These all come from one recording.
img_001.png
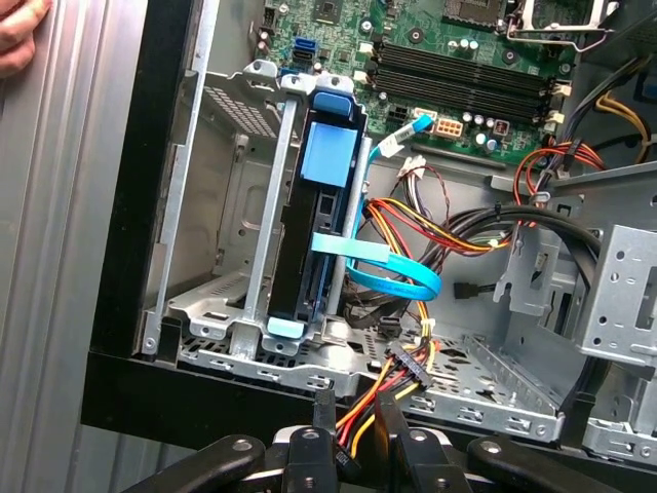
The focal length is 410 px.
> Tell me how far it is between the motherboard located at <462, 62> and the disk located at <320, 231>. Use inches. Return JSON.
{"value_in": 8.2}
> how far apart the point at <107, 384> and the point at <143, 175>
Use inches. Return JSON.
{"value_in": 3.7}
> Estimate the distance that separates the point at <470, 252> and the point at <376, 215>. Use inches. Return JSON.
{"value_in": 3.1}
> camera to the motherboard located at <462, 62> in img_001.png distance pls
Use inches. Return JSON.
{"value_in": 12.1}
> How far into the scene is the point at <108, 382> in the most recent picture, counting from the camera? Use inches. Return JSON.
{"value_in": 7.0}
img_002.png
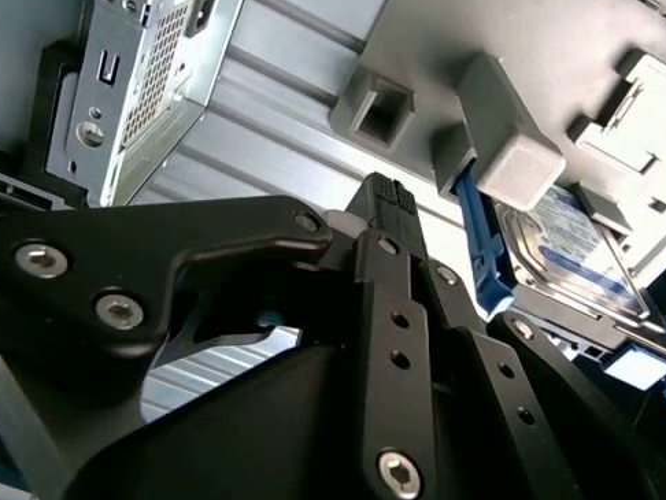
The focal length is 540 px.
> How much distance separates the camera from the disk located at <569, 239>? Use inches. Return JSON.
{"value_in": 11.6}
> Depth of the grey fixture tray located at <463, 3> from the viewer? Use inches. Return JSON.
{"value_in": 12.3}
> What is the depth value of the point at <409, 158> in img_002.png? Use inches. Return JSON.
{"value_in": 14.5}
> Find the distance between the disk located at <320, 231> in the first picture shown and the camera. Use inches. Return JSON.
{"value_in": 7.5}
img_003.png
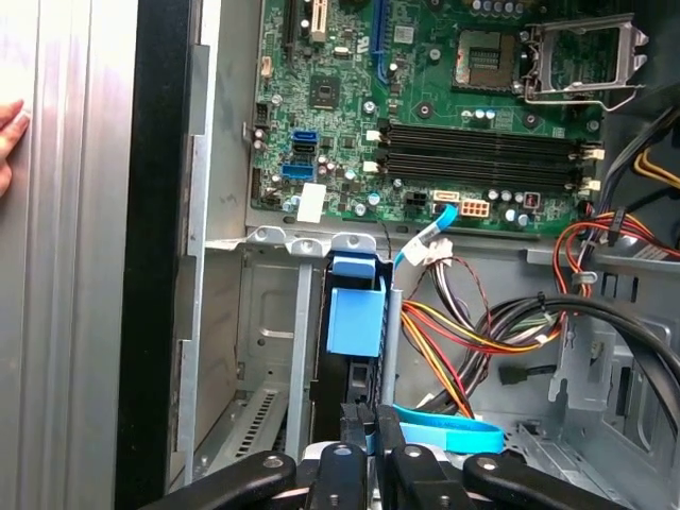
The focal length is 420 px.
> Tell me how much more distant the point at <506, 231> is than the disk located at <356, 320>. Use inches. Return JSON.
{"value_in": 5.3}
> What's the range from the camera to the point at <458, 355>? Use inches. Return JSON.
{"value_in": 12.5}
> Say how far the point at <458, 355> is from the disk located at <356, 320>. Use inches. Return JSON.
{"value_in": 7.0}
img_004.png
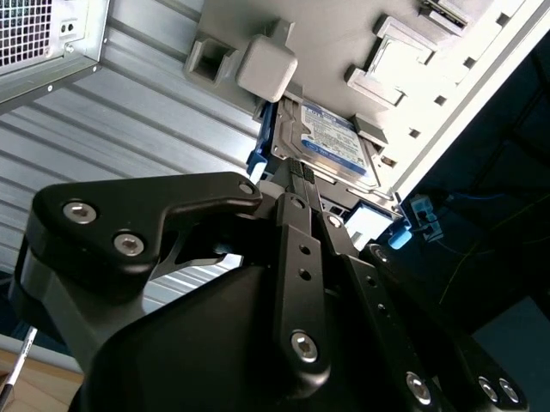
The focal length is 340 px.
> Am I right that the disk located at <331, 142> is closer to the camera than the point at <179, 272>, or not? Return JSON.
{"value": true}
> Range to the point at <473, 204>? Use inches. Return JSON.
{"value_in": 51.3}
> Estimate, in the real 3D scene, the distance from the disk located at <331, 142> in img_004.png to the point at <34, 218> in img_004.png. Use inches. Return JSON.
{"value_in": 8.9}
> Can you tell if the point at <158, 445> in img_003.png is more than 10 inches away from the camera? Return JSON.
{"value": false}
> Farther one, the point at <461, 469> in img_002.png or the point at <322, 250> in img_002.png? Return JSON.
{"value": "point at <322, 250> in img_002.png"}
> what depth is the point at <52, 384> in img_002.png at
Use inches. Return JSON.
{"value_in": 2.8}
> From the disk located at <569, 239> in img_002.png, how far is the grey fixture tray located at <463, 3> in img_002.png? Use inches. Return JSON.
{"value_in": 5.9}
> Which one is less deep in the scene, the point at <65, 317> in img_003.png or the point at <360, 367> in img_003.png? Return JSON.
{"value": "point at <360, 367> in img_003.png"}
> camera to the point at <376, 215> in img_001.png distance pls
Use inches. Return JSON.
{"value_in": 11.2}
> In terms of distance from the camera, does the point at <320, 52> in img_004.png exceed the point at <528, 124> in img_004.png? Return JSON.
{"value": false}
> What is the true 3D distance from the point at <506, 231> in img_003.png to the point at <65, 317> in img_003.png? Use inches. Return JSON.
{"value_in": 13.7}
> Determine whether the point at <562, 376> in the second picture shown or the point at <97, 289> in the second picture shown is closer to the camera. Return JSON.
{"value": "point at <97, 289> in the second picture shown"}
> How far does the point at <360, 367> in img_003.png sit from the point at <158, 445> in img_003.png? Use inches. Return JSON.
{"value_in": 3.2}
